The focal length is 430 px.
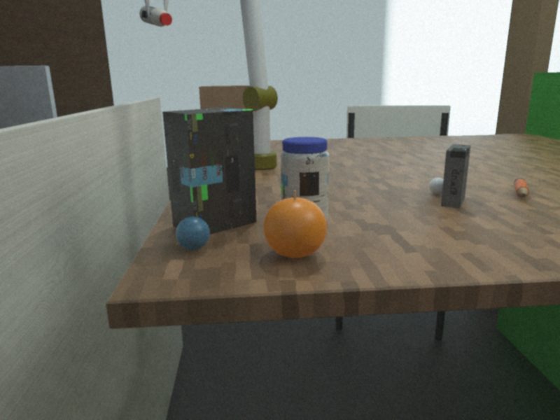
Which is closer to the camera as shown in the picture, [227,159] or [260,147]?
[227,159]

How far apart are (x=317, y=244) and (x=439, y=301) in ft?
0.446

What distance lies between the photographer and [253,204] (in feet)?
1.993

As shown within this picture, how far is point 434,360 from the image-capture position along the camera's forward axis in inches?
60.59

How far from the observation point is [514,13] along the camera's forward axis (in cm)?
170.2

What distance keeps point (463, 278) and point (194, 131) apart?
1.123ft

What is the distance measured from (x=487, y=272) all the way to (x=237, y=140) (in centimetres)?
33.4

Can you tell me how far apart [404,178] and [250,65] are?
39.9 centimetres

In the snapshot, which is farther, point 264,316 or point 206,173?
point 206,173

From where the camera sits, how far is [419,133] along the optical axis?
1.824 meters

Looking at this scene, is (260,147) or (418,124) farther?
(418,124)

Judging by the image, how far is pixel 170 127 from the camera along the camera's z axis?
1.809 feet

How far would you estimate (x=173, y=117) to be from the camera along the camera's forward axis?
1.771 feet

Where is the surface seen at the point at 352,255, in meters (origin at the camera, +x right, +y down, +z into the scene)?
(0.083, 0.052, 0.496)

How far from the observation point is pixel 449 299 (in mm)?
429

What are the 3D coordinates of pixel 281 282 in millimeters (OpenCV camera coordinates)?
(2, 73, 435)

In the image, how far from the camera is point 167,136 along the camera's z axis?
1.846ft
